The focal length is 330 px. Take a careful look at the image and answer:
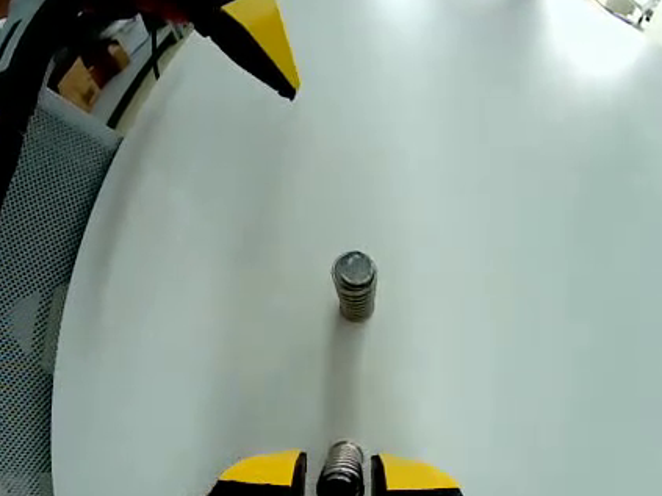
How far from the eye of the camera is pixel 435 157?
20.0 centimetres

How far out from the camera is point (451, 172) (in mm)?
195

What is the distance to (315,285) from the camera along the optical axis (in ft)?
0.564

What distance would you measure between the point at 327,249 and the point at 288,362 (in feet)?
0.206

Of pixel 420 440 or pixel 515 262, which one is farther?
pixel 515 262

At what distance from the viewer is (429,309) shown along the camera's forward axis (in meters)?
0.163

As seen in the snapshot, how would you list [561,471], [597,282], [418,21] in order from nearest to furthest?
[561,471]
[597,282]
[418,21]

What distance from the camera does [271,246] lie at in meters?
0.183

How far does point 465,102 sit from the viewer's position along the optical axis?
0.725 ft

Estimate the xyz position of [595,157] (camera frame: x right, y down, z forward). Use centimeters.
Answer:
(21.1, -8.3, 19.9)

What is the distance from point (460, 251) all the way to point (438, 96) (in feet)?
0.420

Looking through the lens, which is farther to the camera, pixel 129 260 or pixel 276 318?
pixel 129 260

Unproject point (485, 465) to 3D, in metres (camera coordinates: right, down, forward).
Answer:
(0.080, 0.106, 0.127)

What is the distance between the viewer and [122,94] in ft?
4.201

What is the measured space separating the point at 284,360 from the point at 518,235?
15.1cm

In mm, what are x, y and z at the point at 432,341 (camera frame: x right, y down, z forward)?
(51, 46, 156)

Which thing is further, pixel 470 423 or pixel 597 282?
pixel 597 282

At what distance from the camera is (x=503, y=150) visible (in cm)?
20.1

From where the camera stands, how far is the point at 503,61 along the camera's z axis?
0.807ft

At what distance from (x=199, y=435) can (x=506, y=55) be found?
38.8cm

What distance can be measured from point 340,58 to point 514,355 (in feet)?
0.832

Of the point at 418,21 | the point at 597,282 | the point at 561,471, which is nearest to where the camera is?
the point at 561,471

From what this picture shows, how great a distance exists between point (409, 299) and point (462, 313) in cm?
2.9
